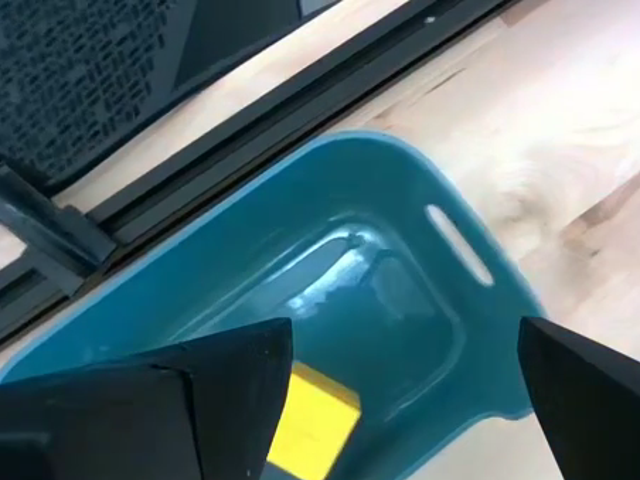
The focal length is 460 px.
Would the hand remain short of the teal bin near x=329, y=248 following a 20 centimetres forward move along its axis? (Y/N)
N
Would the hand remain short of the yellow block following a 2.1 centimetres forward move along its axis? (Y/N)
Y
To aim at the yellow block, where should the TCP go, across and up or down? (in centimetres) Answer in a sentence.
The move is 2.5 centimetres to the left and 4.7 centimetres down.
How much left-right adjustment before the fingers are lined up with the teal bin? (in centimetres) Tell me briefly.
Roughly 2.5 centimetres to the left.
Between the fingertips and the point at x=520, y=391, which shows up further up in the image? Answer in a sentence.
The fingertips are further up in the image.
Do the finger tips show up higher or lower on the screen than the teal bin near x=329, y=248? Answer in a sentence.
The finger tips are lower in the photo.
